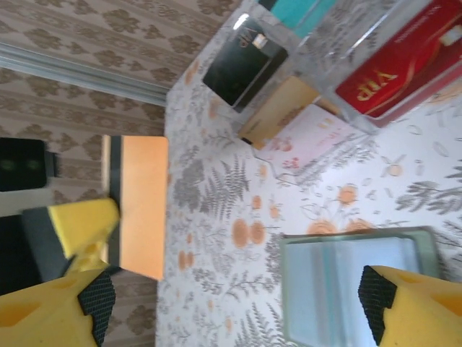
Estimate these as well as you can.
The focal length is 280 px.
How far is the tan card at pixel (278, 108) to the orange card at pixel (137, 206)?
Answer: 15.4 cm
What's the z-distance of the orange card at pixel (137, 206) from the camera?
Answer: 17.3 cm
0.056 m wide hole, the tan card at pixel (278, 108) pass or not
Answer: yes
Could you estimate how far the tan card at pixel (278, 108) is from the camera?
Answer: 25.8 cm
